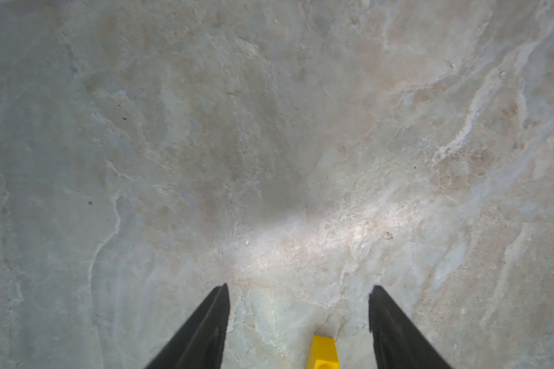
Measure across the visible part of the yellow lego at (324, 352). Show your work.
Physical size ~ 1.9 cm
Opposite edges: (309, 352), (337, 352)
Apparent size = 337 - 309 = 28 px
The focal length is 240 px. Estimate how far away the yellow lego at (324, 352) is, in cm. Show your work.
Depth = focal length * physical size / apparent size = 240 * 1.9 / 28 = 16.3 cm
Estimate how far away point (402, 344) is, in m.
0.065
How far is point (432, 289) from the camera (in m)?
0.168
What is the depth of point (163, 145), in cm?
14.8
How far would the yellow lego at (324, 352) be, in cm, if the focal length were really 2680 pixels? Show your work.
Depth = focal length * physical size / apparent size = 2680 * 1.9 / 28 = 181.9 cm
